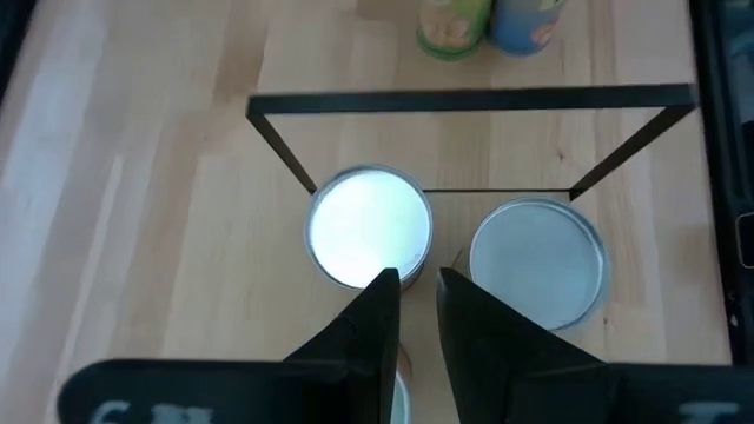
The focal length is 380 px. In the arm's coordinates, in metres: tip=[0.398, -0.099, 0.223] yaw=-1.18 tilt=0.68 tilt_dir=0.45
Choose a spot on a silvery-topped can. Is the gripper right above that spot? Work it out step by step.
Silvery-topped can: pixel (524, 18)
Going straight down, the gripper lands at: (407, 323)
Offset right in the image: about 0.107 m
Offset up in the image: about 0.250 m
Image right, in the arm's axes = (cos(yaw), sin(yaw)) = (cos(-1.18), sin(-1.18)) = (0.381, -0.925)
Image up, in the arm's axes = (-sin(yaw), cos(yaw)) = (0.925, 0.381)
Move = offset right * image right + offset up * image up = 0.107 * (0.381, -0.925) + 0.250 * (0.925, 0.381) = (0.272, -0.004) m
Goal = tip + move = (0.398, -0.099) + (0.272, -0.004) = (0.670, -0.103) m
Distance to move = sqrt(0.272^2 + (-0.004)^2) = 0.272 m
Lined up (within 0.02 m)? 0.272 >= 0.02, so no
